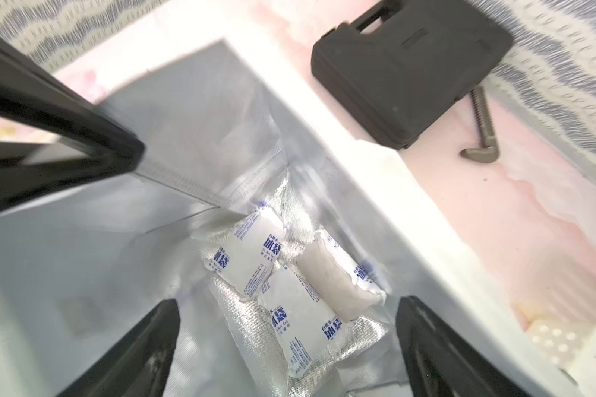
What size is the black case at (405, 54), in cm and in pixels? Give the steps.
True span ≈ 22.9 cm
Opposite edges: (347, 110), (463, 0)
Span in the image = √((463 - 347)² + (110 - 0)²) = 160 px
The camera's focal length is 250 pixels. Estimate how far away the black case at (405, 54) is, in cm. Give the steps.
Depth = focal length · true span / span in the image = 250 · 22.9 / 160 = 35.8 cm
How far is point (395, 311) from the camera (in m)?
0.28
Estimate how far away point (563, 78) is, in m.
0.34
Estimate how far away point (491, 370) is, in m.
0.06
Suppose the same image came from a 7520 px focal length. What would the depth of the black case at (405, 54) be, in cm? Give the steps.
Depth = focal length · true span / span in the image = 7520 · 22.9 / 160 = 1076.3 cm
